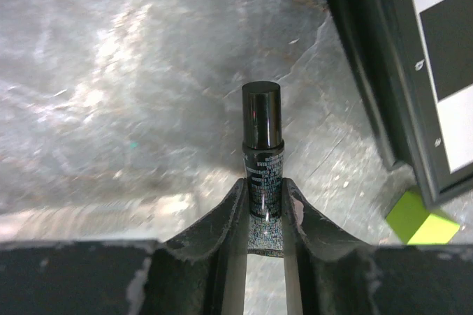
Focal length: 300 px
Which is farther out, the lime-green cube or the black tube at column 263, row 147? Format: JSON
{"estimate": "lime-green cube"}
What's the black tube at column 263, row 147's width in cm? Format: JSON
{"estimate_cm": 1.6}
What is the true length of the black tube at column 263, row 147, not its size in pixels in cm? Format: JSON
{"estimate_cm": 6.0}
